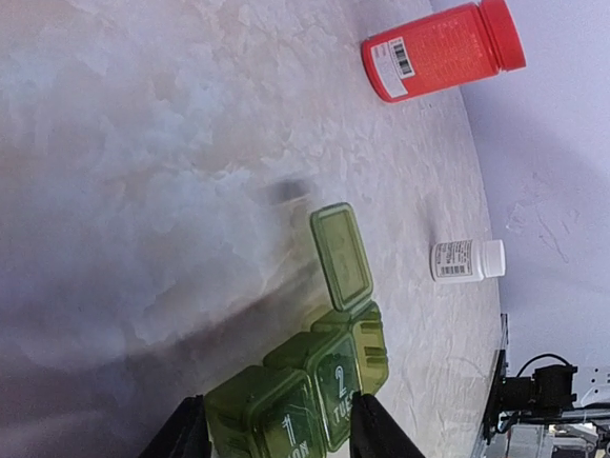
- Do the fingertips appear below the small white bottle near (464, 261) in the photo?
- Yes.
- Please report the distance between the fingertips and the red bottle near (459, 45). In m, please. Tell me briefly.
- My estimate: 0.221m.
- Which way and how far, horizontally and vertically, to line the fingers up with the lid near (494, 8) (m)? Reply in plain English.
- Needs 0.134m to the right and 0.131m up to point at the lid near (494, 8).
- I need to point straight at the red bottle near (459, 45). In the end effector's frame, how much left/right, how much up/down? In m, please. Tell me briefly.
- You'd move 0.114m to the right and 0.104m up.
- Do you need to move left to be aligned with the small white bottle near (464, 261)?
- No.
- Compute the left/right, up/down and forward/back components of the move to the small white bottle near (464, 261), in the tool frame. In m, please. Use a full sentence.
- The gripper should go 0.147m to the right, 0.052m down and 0.161m forward.
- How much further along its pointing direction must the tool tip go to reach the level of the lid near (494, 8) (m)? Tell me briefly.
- About 0.149m along the axis.
